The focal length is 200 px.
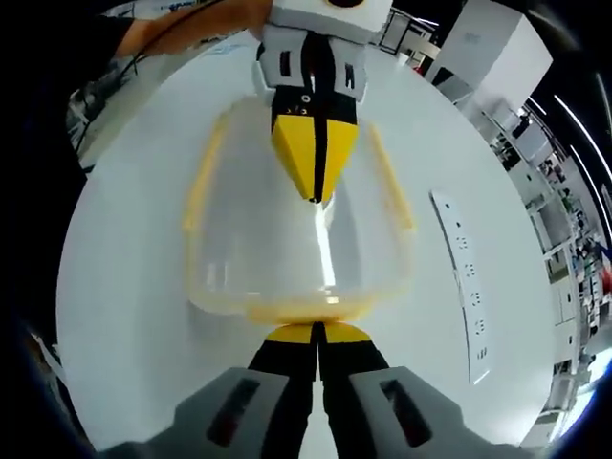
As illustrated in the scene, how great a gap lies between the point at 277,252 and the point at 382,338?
13.0cm

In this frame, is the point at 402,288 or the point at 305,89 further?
the point at 402,288

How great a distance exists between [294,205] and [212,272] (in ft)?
0.35

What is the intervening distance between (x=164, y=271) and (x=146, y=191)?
0.11 m

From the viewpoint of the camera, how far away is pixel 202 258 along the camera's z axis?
16.4cm

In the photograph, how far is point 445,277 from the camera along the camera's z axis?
21.3 cm

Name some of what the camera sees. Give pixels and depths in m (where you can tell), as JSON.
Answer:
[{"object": "clear storage box", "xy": [296, 243]}, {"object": "white power strip", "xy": [463, 276], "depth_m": 0.221}]

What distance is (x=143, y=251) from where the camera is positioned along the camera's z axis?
0.488 ft

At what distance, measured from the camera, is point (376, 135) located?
311mm

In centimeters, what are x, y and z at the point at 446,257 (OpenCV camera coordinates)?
(17.2, 3.2, 22.7)

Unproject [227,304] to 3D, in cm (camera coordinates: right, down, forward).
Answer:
(-7.6, 6.1, 15.3)

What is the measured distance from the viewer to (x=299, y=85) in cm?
9.6

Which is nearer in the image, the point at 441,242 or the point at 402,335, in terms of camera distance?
the point at 402,335

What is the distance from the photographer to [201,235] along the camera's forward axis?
0.568 feet

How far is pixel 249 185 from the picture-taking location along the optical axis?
0.21 meters

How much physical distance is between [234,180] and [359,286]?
0.17 meters

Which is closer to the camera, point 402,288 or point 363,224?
point 402,288

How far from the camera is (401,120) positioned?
1.227 ft
